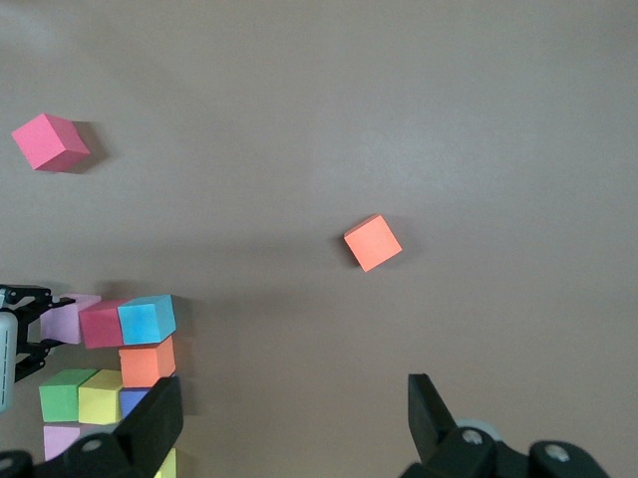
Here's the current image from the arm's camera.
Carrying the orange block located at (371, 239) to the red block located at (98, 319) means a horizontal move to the left in the frame.
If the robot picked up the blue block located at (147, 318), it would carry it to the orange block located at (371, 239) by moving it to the right in the frame.
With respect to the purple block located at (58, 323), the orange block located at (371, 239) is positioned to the right in the frame.
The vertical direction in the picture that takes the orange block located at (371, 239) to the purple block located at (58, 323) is down.
